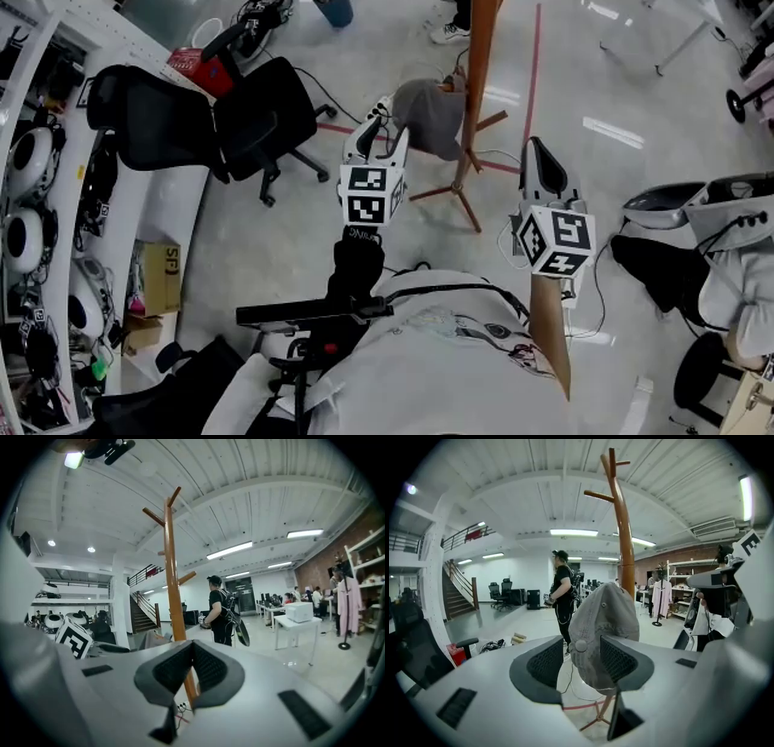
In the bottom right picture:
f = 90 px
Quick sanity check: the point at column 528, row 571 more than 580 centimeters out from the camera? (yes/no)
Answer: No
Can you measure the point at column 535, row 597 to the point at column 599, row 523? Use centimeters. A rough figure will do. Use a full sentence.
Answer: The point at column 535, row 597 and the point at column 599, row 523 sit about 363 centimeters from each other.
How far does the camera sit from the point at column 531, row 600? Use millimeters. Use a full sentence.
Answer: The depth of the point at column 531, row 600 is 3632 millimeters.
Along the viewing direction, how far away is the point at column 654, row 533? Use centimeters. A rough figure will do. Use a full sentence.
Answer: Along the camera's viewing axis, the point at column 654, row 533 is 222 centimeters out.
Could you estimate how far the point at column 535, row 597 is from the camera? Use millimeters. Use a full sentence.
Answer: From the lens, the point at column 535, row 597 is about 3665 millimeters away.
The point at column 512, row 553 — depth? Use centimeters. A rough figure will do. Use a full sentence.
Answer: The distance from the camera to the point at column 512, row 553 is 321 centimeters.
